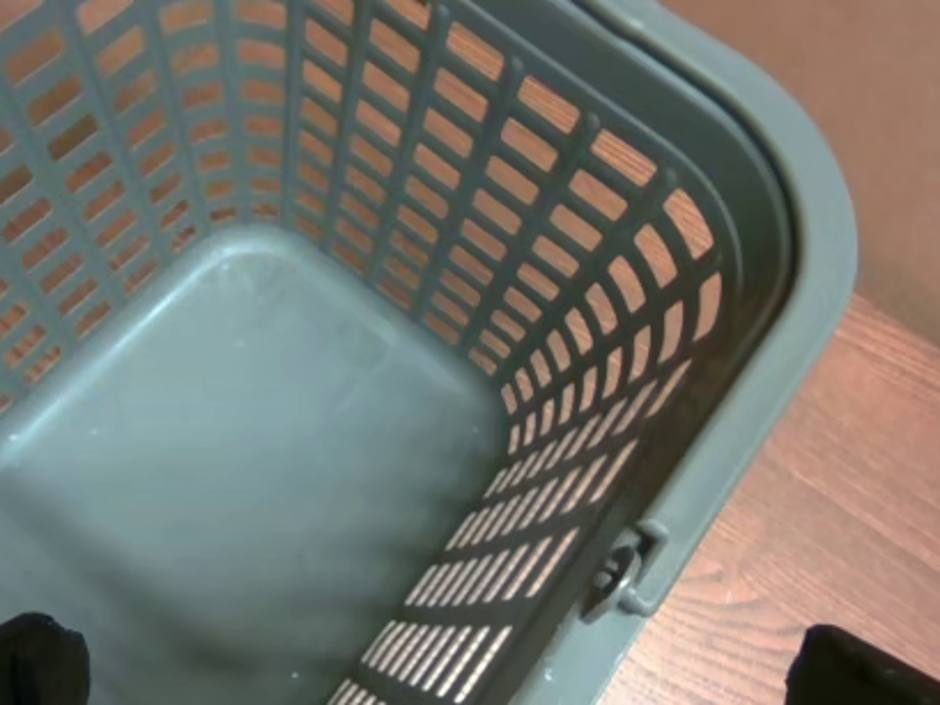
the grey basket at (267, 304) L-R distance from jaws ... 4 inches to the left
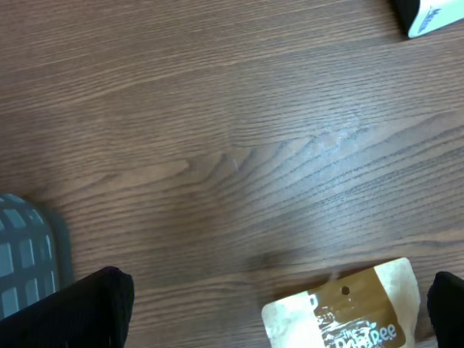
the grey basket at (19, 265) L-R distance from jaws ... 8 inches to the left
